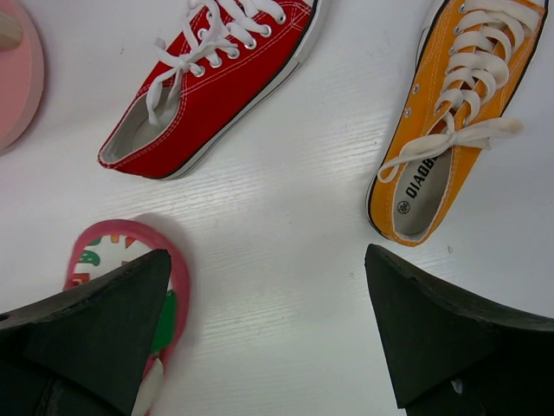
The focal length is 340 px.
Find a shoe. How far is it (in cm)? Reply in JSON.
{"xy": [478, 43], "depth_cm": 23.7}
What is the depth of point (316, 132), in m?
0.316
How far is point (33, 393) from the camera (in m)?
0.067
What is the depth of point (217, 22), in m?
0.264
